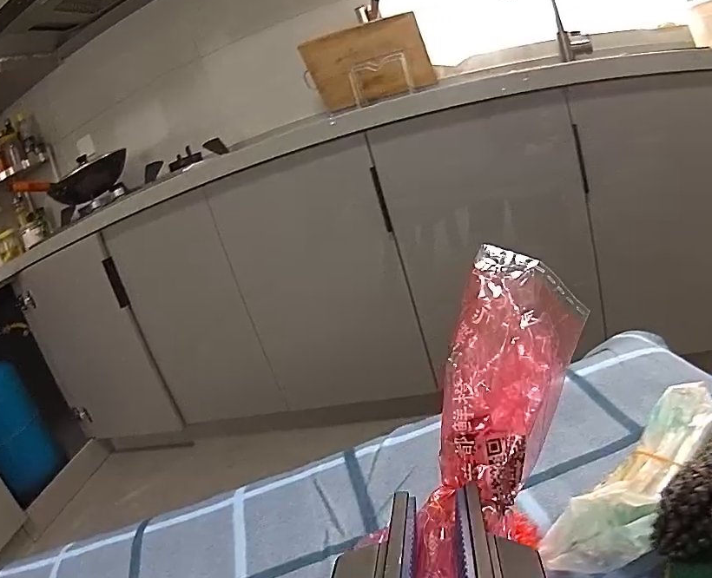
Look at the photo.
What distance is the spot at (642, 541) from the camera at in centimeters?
23.5 cm
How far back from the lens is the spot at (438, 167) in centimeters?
110.5 cm
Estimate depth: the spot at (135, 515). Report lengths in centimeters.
137.0 cm
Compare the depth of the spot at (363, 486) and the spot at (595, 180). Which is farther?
the spot at (595, 180)
